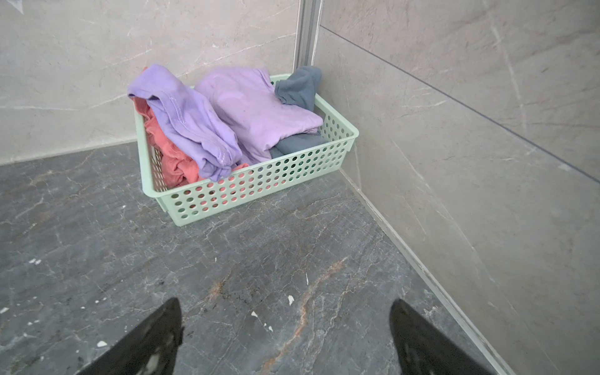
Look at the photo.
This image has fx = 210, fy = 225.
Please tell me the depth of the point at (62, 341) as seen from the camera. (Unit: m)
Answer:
Depth: 0.223 m.
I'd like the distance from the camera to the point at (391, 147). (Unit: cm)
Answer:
36.5 cm or so.
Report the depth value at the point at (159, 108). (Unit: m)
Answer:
The camera is 0.291 m from the point at (159, 108).
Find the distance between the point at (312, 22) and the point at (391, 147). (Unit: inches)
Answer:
They're about 11.7 in apart.
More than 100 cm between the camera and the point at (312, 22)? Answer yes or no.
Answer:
no
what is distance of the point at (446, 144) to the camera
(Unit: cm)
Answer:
Somewhere near 28.6 cm.
